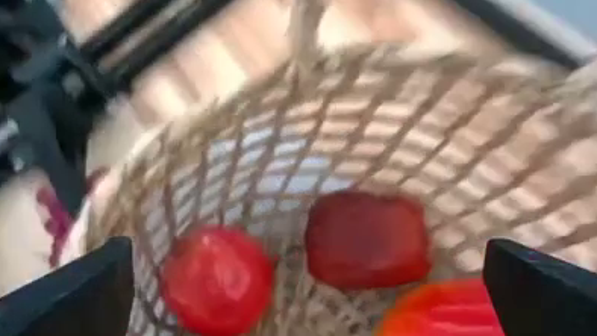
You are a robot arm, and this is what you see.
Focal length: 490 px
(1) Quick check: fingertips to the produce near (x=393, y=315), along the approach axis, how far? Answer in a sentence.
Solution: Depth-wise, along the approach, the produce near (x=393, y=315) lies in front of the fingers by 16.7 centimeters.
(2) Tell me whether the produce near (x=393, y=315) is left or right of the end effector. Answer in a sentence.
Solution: With respect to the fingers, the produce near (x=393, y=315) is located on the right.
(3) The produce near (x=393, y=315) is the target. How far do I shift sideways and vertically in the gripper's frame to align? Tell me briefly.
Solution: You'd move 6.8 centimeters right and 14.0 centimeters down.
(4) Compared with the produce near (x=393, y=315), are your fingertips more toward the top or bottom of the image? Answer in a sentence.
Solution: The fingertips are nearer the top of the image than the produce near (x=393, y=315).
